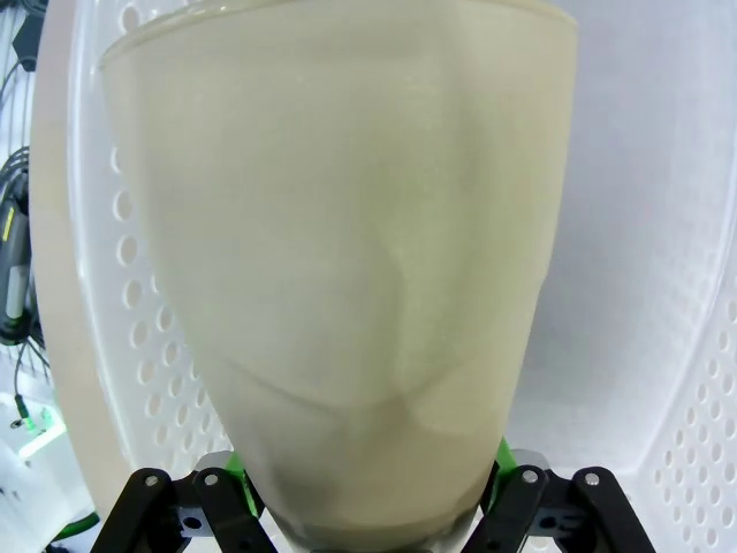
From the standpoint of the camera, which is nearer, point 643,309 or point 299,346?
point 299,346

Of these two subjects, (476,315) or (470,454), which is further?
(470,454)

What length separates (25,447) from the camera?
357mm

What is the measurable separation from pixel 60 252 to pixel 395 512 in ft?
0.66

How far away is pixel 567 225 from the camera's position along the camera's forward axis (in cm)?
13.6

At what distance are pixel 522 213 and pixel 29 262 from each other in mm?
455

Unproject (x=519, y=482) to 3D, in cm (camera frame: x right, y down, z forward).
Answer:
(3.7, 4.8, 9.2)

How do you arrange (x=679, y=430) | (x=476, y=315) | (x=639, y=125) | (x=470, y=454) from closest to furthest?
1. (x=476, y=315)
2. (x=470, y=454)
3. (x=639, y=125)
4. (x=679, y=430)

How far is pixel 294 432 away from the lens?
76 millimetres

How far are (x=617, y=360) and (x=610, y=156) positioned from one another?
0.262 ft

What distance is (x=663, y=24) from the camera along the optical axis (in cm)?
10.4

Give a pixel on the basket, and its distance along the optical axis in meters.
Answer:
(644,287), 0.137 meters

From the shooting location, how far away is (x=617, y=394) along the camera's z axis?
151 mm

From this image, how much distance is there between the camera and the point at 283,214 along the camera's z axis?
0.05 metres

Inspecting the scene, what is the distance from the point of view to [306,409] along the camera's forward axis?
7.2 cm

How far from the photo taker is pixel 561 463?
0.544ft

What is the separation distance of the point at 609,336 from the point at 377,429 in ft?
0.38

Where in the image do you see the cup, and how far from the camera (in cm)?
[346, 265], 5.7 cm

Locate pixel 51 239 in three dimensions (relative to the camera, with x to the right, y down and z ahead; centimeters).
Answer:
(-16.9, -2.8, 17.4)
